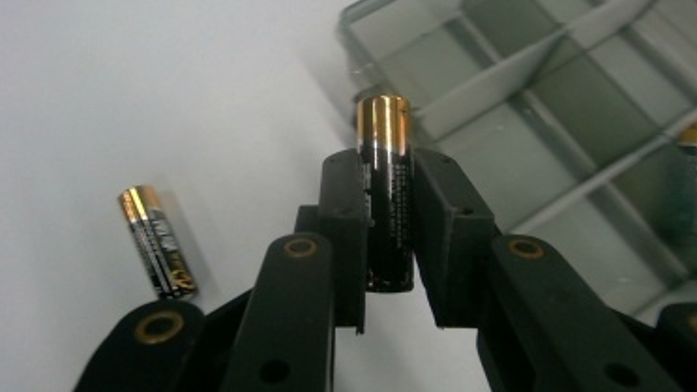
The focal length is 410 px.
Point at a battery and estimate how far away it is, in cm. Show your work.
Pixel: (383, 188)
Endpoints: (384, 96), (384, 291)
Apparent size = 291 − 96 = 195 px
Real size ≈ 4.6 cm
Distance from the camera = focal length × real size ÷ apparent size = 410 × 4.6 ÷ 195 = 9.7 cm
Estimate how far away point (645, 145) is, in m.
0.13
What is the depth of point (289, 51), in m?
0.19
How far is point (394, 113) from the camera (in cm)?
9.8
